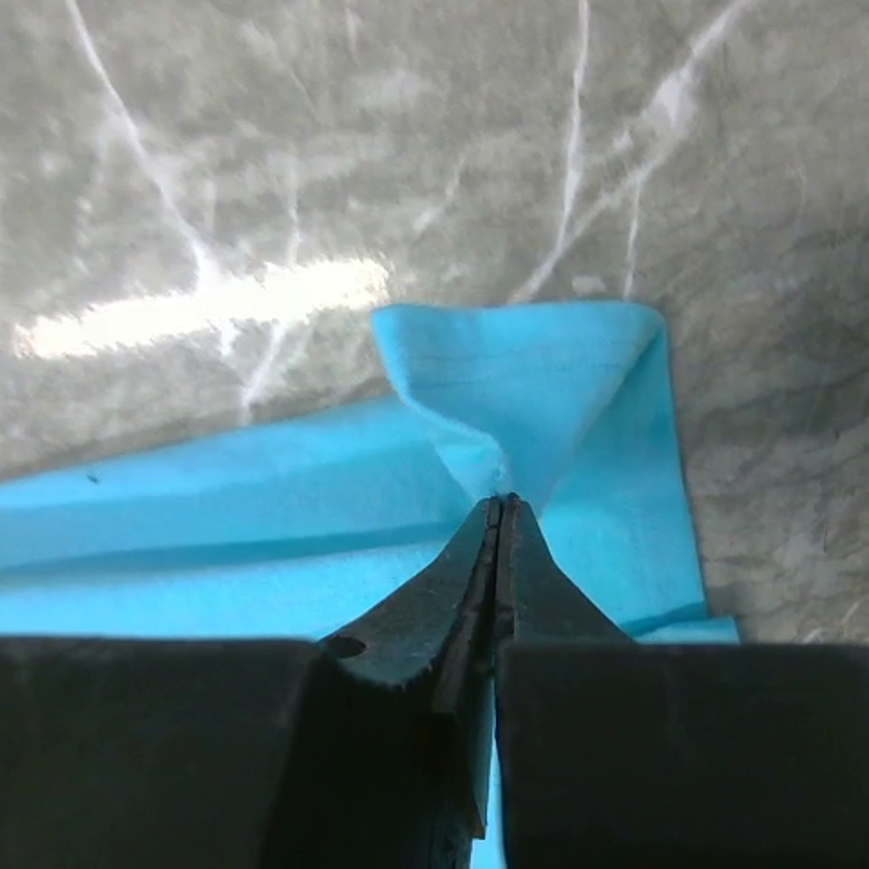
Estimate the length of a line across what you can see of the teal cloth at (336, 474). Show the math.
Actual size ~ 19.7 cm
Edges: (35, 477), (680, 471)
Apparent size = sqrt((680 - 35)**2 + (477 - 471)**2) = 645 px
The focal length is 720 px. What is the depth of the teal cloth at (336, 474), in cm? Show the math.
Depth = focal length * actual size / apparent size = 720 * 19.7 / 645 = 22.0 cm
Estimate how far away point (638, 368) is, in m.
0.211
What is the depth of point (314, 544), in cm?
21.9
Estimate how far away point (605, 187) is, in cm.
20.3
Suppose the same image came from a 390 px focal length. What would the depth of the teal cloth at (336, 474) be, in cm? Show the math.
Depth = focal length * actual size / apparent size = 390 * 19.7 / 645 = 11.9 cm
